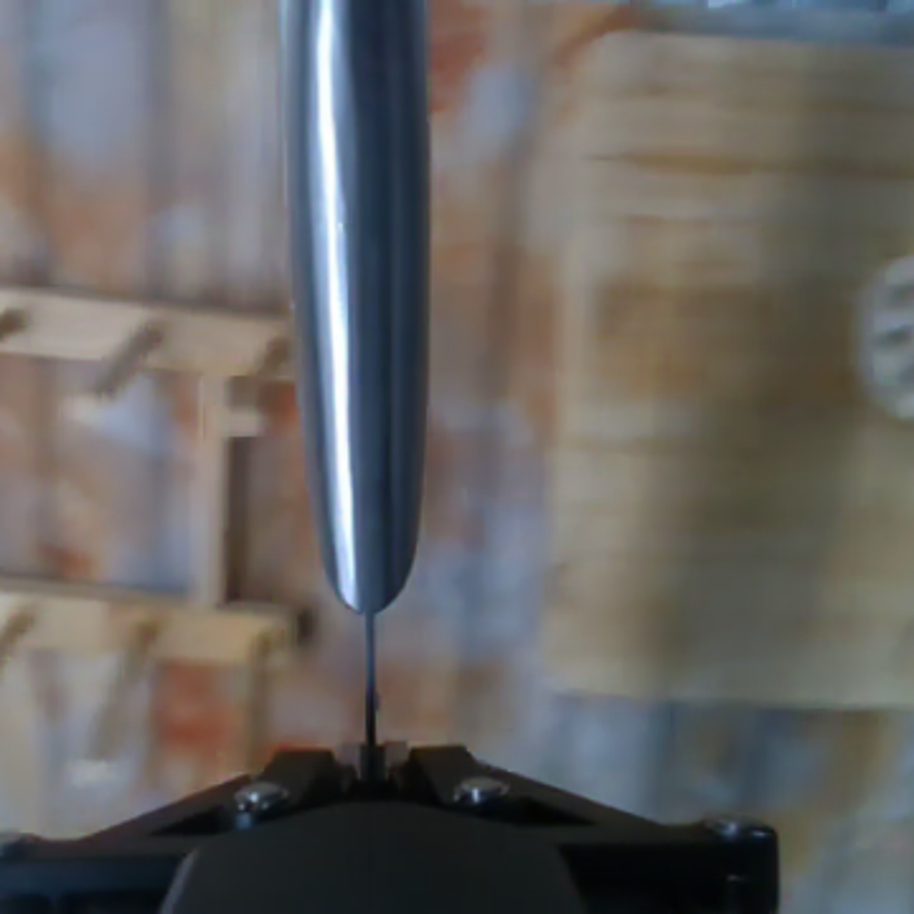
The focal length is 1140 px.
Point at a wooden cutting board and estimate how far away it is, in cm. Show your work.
Location: (823, 554)
Endpoints: (869, 703), (902, 51)
Apparent size = sqrt((902 - 869)^2 + (703 - 51)^2) = 653 px
Real size ≈ 23.3 cm
Distance from the camera = focal length * real size / apparent size = 1140 * 23.3 / 653 = 40.7 cm
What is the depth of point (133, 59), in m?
0.38
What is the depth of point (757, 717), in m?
0.46
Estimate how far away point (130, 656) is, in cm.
40.2
